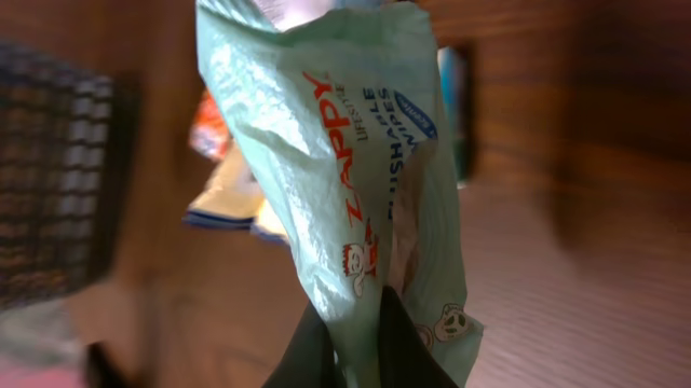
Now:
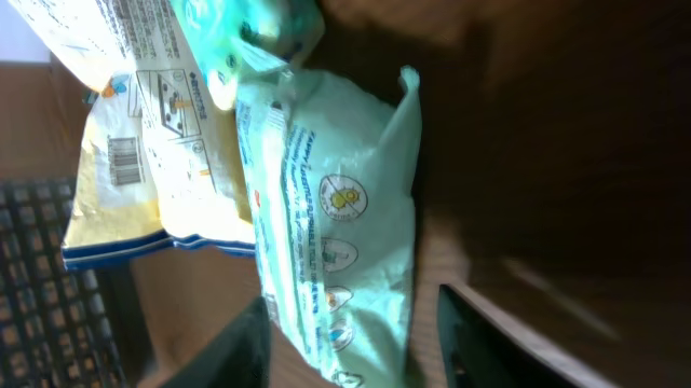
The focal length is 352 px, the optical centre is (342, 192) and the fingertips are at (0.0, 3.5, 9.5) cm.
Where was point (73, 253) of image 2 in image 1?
[197, 212]
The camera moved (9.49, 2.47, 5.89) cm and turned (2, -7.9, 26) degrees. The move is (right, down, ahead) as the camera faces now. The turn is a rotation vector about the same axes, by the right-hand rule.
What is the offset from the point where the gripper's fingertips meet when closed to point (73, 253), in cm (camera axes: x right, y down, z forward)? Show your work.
Match in image 1: (197, 212)
Lens distortion: small
With the camera's turn undone = (197, 212) rotated by (-2, 7.9, -26) degrees = (274, 272)
Shift in x = 274 − 73 = 201 px
Pixels from centre = 274 − 342 = -68 px
Depth = (focal length × move right − pixels from centre × move ahead) / shift = (352 × 9.49 − (-68) × 5.89) / 201 = (3340.48 − (-400.52)) / 201 = 3741 / 201 = 18.6 cm
Right of the camera ≈ -14.4 cm
Down from the camera ≈ 3.3 cm
Offset = (right, down, depth) − fingertips = (-14.4, 3.3, 18.6) − (0.0, 3.5, 9.5) = (-14.4, -0.2, 9.1) cm
Between the fingers? no
